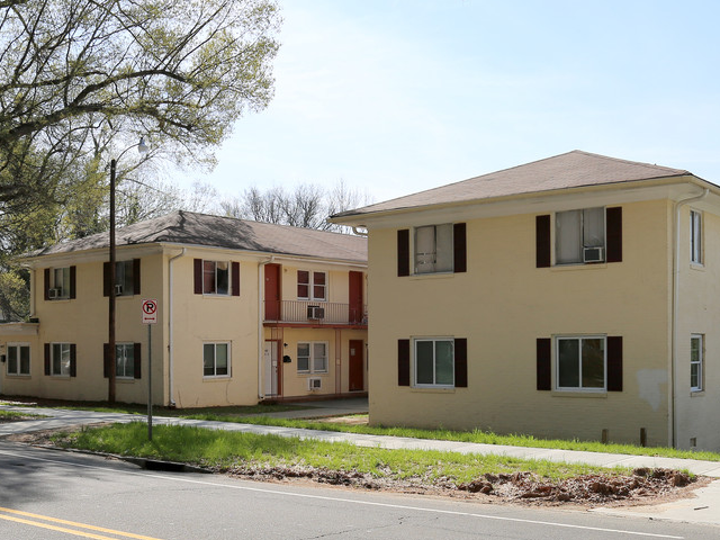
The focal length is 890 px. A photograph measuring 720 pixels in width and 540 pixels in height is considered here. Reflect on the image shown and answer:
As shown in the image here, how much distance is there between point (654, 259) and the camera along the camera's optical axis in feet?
64.1

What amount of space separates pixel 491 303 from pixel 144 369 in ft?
47.7

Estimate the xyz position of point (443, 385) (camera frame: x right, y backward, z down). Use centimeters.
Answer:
(218, -2293, 299)

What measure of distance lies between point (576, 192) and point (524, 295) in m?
2.81

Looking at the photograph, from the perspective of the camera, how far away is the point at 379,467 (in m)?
13.6

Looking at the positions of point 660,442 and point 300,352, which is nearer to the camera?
point 660,442

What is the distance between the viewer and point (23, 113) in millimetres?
25766

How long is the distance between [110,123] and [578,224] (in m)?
14.6

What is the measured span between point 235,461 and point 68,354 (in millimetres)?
23032

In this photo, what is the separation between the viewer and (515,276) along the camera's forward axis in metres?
21.7

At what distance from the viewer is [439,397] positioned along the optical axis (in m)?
22.9

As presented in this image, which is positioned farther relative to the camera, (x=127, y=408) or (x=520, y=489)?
(x=127, y=408)

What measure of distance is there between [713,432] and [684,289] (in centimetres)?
413

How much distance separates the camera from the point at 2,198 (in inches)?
1088

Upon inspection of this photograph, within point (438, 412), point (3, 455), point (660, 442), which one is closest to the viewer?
point (3, 455)

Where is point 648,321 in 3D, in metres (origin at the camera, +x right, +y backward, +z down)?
(6.42, -19.54, 1.14)

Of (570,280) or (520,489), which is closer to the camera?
(520,489)

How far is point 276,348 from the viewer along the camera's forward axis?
34931mm

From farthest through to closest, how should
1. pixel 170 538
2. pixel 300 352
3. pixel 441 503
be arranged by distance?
1. pixel 300 352
2. pixel 441 503
3. pixel 170 538

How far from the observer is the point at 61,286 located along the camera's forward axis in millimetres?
36083

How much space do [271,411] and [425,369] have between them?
7752 millimetres

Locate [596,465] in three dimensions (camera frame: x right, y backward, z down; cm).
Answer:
(362, -1337, 298)

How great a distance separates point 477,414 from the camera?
22064 mm
